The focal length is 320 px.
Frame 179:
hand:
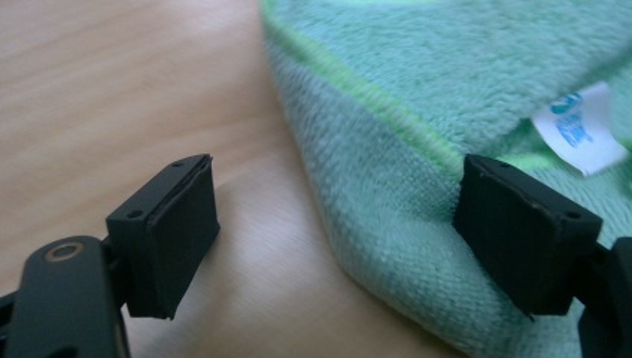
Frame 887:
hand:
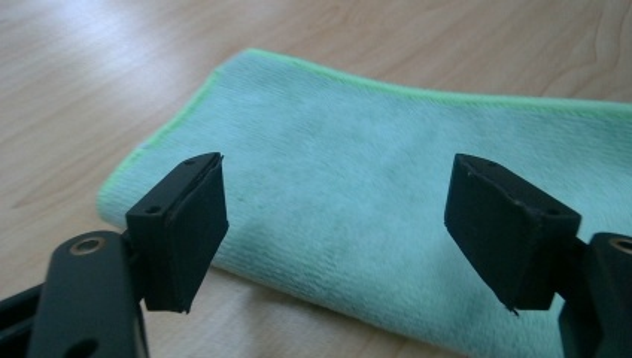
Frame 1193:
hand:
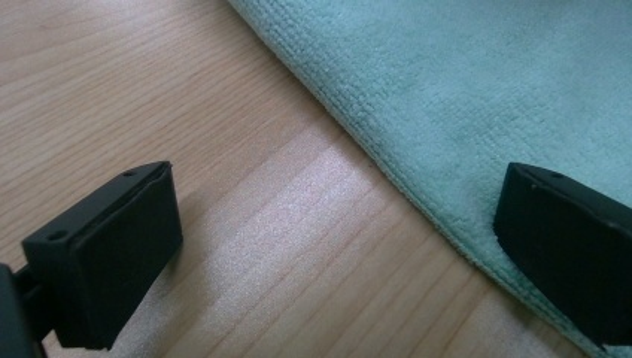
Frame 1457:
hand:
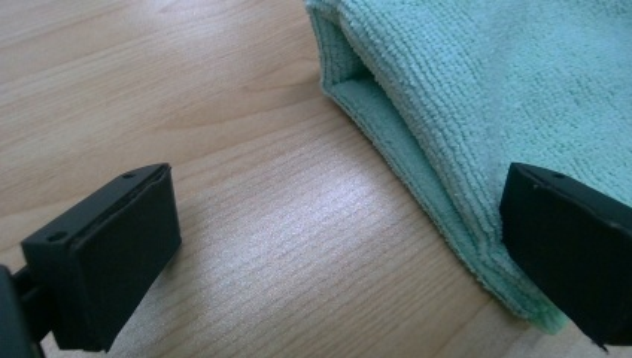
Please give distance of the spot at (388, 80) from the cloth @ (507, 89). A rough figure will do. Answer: approximately 4 centimeters
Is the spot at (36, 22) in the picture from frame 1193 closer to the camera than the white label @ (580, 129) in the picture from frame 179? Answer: no
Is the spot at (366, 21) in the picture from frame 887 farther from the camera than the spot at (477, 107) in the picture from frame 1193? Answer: yes
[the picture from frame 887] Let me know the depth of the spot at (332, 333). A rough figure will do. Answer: approximately 12 centimeters
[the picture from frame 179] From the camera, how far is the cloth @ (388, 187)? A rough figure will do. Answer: approximately 9 centimeters
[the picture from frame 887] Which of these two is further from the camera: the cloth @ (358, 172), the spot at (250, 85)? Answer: the spot at (250, 85)
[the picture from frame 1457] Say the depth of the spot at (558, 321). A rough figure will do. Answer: approximately 8 centimeters
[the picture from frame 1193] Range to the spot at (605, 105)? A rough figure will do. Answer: approximately 11 centimeters
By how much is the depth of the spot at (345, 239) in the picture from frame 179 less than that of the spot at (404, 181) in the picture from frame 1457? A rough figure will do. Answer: 2 centimeters
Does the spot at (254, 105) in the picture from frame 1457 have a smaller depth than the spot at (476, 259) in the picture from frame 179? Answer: no
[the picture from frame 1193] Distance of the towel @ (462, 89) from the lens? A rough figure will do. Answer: approximately 10 centimeters
